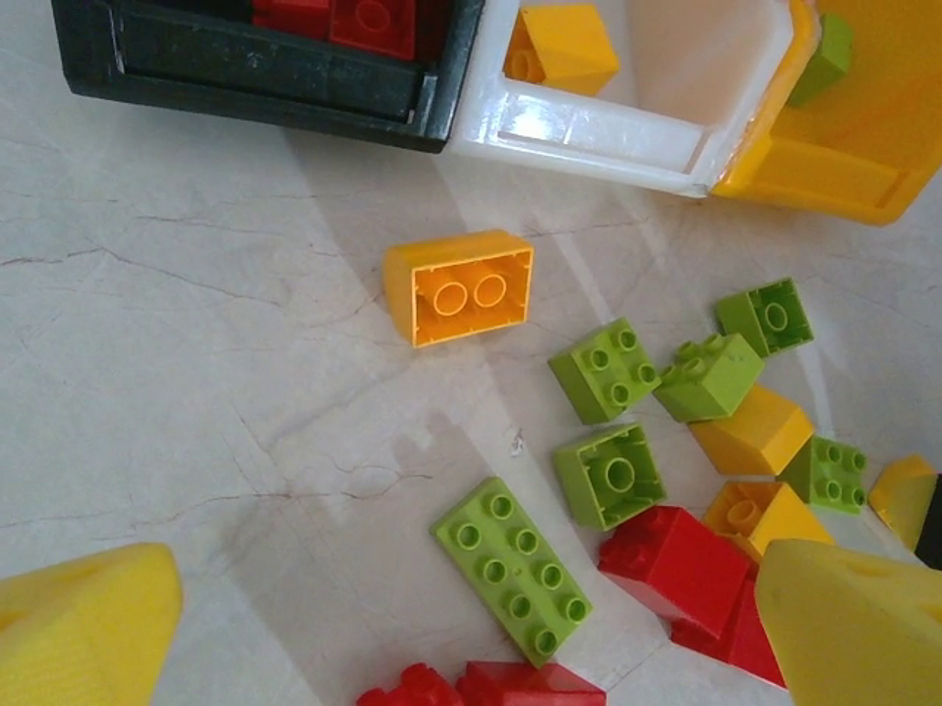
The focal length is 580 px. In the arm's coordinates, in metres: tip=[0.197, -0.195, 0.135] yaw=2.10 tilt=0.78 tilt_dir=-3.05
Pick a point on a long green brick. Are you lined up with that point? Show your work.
Long green brick: pixel (489, 536)
Going straight down, the gripper lands at: (333, 533)
Offset right in the image ~ 0.053 m
Offset up in the image ~ -0.002 m
Image right, in the arm's axes = (cos(yaw), sin(yaw)) = (cos(2.10), sin(2.10)) = (-0.505, 0.863)
Image up, in the arm's axes = (-sin(yaw), cos(yaw)) = (-0.863, -0.505)
Move = offset right * image right + offset up * image up = 0.053 * (-0.505, 0.863) + (-0.002) * (-0.863, -0.505) = (-0.025, 0.047) m
Goal = tip + move = (0.197, -0.195) + (-0.025, 0.047) = (0.172, -0.148) m
Distance to move = sqrt((-0.025)**2 + 0.047**2) = 0.053 m
Lined up (within 0.02 m)? 0.053 >= 0.02, so no
